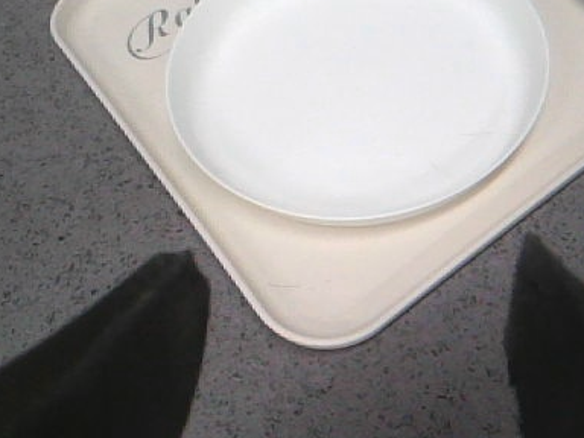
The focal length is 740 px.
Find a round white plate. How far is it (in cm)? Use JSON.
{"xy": [361, 72], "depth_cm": 37.8}
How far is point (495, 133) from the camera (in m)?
0.347
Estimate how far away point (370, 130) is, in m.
0.355
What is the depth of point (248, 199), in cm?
32.3
